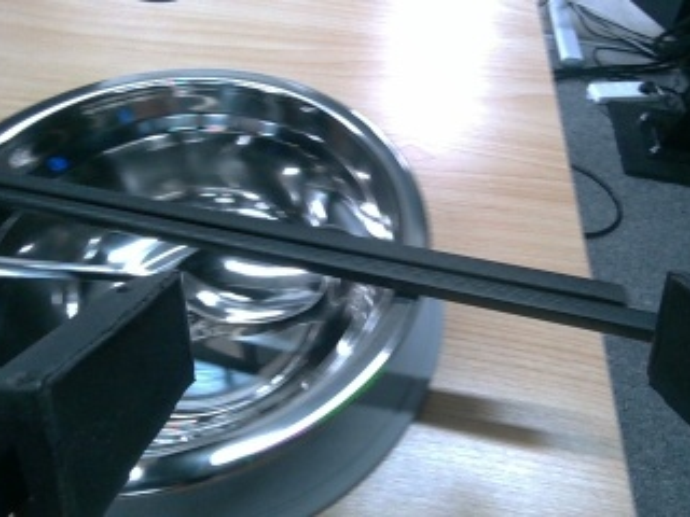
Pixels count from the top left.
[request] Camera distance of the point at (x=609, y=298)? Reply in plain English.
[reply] Along the camera's viewing axis, the point at (x=609, y=298) is 10.1 centimeters out.
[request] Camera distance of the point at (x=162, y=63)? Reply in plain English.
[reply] Along the camera's viewing axis, the point at (x=162, y=63) is 25.7 centimeters out.
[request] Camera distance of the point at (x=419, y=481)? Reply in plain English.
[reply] Along the camera's viewing axis, the point at (x=419, y=481) is 13.7 centimeters out.
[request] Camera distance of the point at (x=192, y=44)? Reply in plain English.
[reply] Along the camera's viewing axis, the point at (x=192, y=44) is 26.9 centimeters out.
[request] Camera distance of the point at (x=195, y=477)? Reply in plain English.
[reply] Along the camera's viewing axis, the point at (x=195, y=477) is 9.3 centimeters out.
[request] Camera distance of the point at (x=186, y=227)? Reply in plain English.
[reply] Along the camera's viewing axis, the point at (x=186, y=227) is 12.0 centimeters out.
